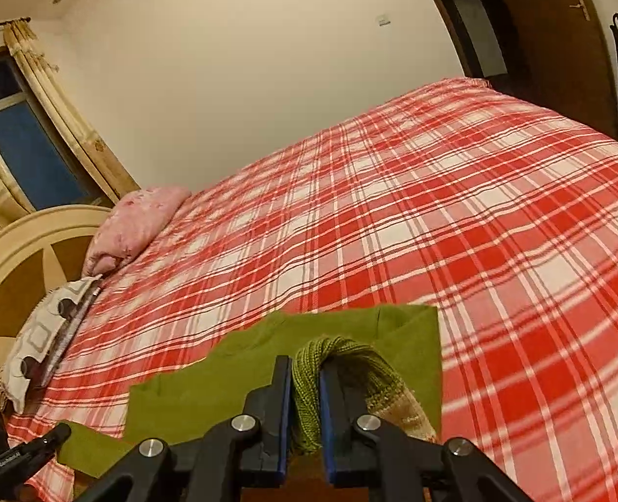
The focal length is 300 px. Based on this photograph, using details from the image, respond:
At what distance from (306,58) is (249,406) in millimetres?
2050

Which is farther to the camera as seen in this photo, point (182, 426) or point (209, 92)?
point (209, 92)

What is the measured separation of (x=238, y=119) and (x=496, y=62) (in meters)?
3.375

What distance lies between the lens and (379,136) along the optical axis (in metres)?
0.806

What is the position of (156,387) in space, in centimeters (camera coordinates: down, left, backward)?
(20.0, 23.0, -37.4)

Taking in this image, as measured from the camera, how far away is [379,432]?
0.235 feet

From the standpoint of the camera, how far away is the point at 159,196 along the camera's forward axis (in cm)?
131.9

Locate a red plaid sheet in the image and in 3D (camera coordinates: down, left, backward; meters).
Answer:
(518, 242), at (-0.017, -0.248, -0.293)

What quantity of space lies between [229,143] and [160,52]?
2.769ft

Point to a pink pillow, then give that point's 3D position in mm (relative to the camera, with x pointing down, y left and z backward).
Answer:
[137,227], at (-114, 711, -1102)

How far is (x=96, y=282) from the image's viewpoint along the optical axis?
0.944m

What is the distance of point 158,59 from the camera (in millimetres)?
1486

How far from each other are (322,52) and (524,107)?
4.896 feet

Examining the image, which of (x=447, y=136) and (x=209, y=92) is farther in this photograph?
(x=209, y=92)

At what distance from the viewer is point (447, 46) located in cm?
161.7

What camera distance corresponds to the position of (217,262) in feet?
2.047

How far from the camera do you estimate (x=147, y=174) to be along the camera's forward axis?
177.0 cm

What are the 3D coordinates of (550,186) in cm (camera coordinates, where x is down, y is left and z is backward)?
(-10.8, -35.6, -33.0)

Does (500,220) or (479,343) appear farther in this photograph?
(500,220)

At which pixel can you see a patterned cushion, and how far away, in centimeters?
(49, 330), 68.8 centimeters

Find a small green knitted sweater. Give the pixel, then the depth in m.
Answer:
(362, 330), 0.287 m
